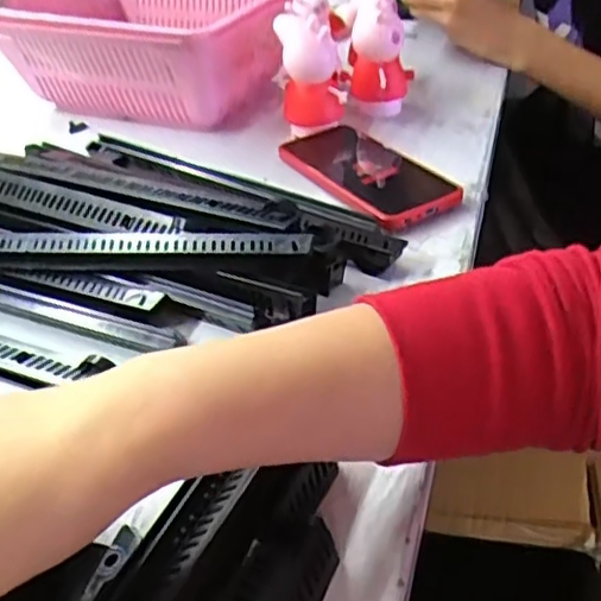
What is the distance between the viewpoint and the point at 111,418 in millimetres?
252

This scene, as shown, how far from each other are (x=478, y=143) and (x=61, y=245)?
1.206 ft

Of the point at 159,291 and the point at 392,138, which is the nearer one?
the point at 159,291

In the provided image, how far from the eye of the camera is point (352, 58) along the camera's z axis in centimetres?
71.1

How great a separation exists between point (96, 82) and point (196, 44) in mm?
134

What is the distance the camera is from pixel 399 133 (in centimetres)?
65.9

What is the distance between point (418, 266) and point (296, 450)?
0.242 m

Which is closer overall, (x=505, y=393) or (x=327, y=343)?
(x=327, y=343)

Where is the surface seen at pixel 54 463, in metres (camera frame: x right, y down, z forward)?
(-0.080, 0.054, 0.242)

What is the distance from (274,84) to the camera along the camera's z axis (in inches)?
27.70

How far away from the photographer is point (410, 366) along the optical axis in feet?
0.929

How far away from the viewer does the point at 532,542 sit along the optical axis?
0.766 m

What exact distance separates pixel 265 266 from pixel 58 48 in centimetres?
33.6

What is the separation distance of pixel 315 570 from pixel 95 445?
0.114 metres

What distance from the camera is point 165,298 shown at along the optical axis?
1.495 ft

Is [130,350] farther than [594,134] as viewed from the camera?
No

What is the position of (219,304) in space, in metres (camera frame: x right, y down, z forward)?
(-0.050, 0.003, 0.450)

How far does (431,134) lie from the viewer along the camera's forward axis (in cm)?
66.1

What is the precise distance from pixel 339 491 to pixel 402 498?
3.1cm

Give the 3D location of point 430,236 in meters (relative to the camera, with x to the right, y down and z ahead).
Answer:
(0.095, -0.046, 0.525)

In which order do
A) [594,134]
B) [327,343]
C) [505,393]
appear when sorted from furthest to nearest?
[594,134] > [505,393] > [327,343]

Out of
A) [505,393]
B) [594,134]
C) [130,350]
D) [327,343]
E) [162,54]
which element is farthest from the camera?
[594,134]

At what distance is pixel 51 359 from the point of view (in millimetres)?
426
